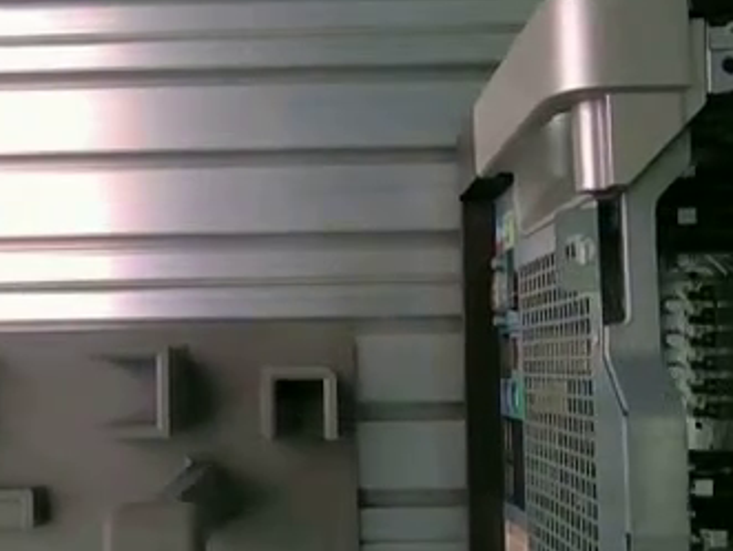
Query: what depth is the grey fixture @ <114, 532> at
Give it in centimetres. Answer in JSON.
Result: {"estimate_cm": 25.2}
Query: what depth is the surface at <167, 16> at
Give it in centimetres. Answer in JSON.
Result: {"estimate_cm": 41.9}
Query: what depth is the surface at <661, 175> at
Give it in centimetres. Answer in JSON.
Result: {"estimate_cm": 26.4}
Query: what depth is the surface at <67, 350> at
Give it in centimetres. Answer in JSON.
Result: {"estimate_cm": 39.2}
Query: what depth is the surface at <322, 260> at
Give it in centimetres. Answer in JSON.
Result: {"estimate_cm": 41.2}
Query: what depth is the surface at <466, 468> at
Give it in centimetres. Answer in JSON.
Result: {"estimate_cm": 40.6}
